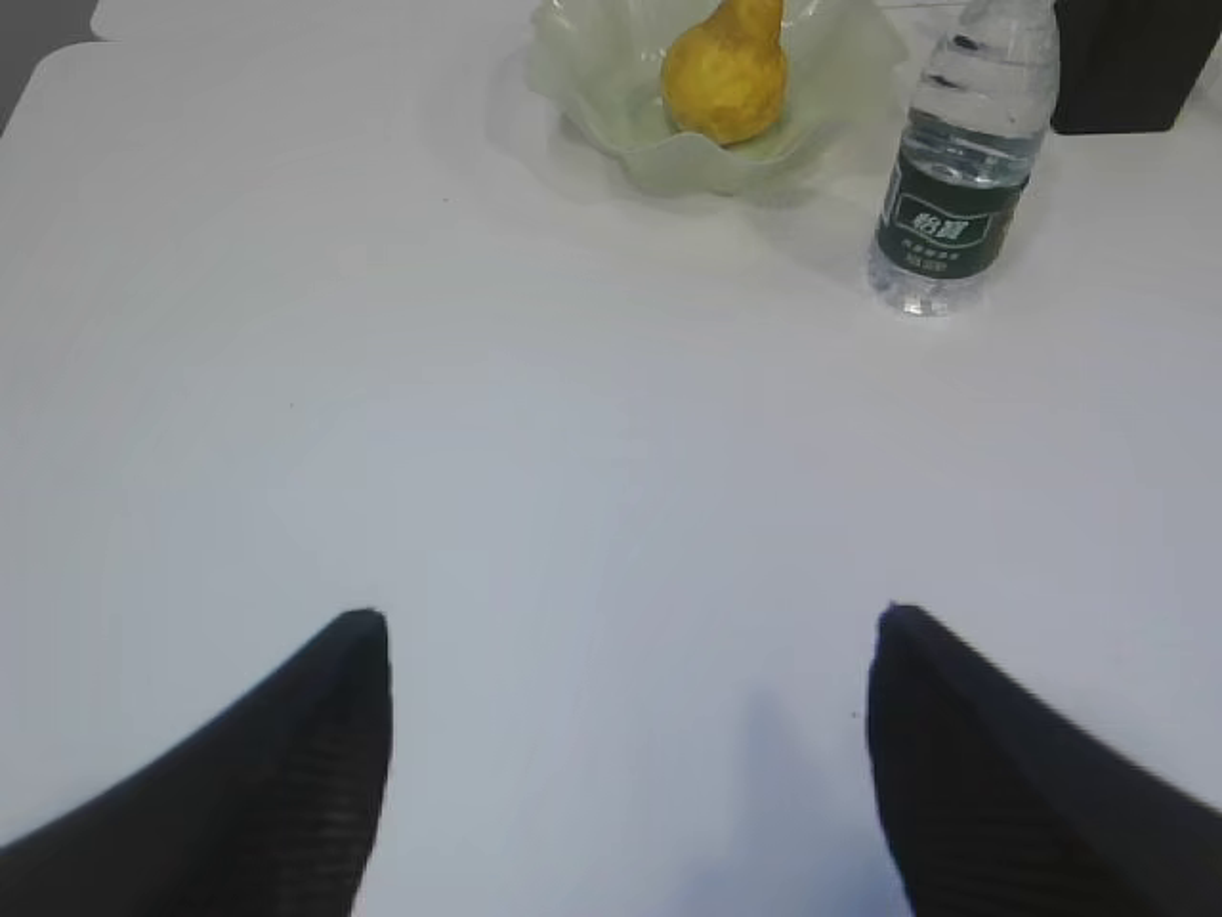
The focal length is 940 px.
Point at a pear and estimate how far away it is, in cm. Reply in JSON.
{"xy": [726, 73], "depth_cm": 51.5}
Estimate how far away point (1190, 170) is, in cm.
54.5
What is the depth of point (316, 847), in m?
0.10
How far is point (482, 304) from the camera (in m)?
0.48
